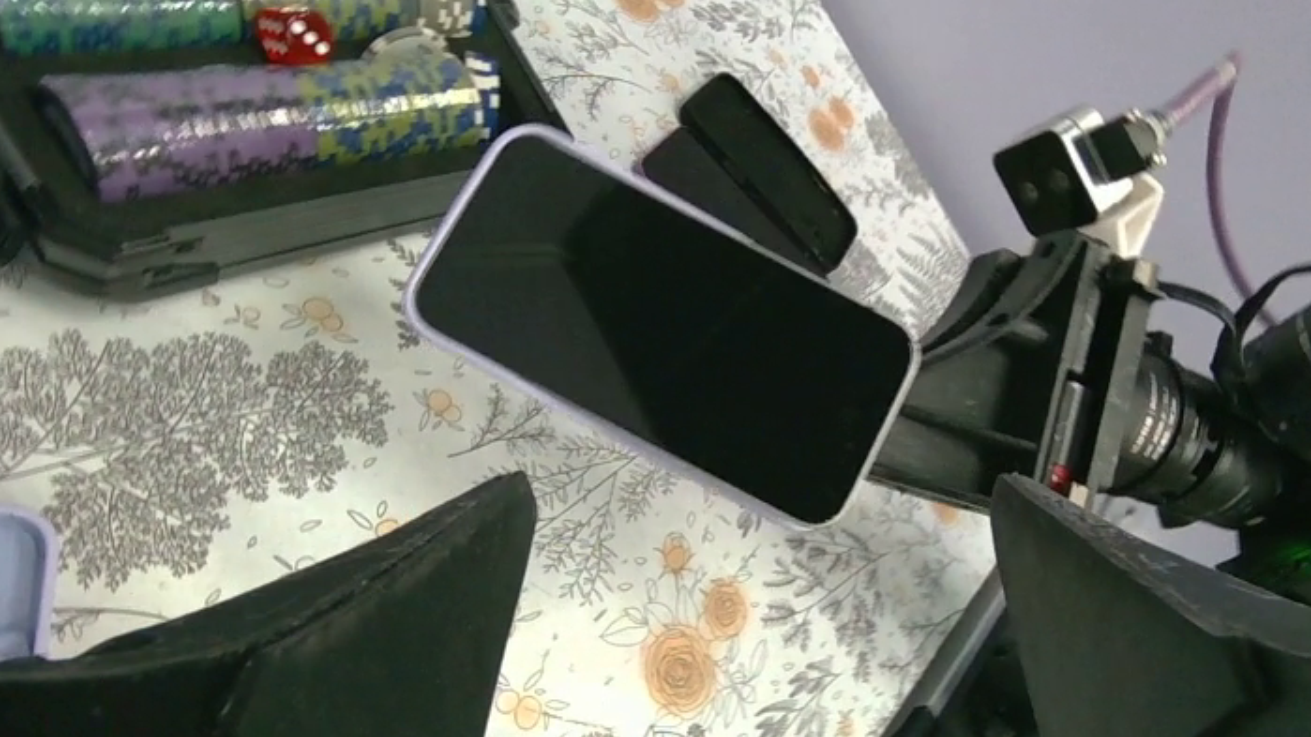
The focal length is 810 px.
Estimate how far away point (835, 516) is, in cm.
24.2
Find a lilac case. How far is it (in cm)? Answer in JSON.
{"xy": [535, 130], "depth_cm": 24.8}
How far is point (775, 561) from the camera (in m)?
0.44
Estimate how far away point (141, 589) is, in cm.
25.6
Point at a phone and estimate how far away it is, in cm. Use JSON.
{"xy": [586, 287], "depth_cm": 24.3}
